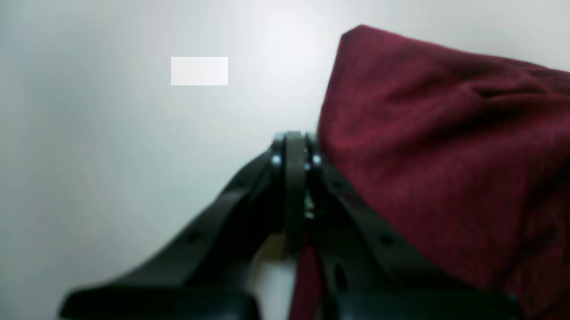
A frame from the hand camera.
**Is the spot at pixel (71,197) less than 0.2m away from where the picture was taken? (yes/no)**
Yes.

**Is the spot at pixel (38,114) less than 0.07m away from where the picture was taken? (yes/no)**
No.

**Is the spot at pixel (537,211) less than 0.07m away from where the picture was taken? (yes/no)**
No.

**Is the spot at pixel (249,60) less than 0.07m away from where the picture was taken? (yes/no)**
No.

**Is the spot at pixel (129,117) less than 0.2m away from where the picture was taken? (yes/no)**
Yes.

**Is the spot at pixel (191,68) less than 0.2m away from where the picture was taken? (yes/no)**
Yes.

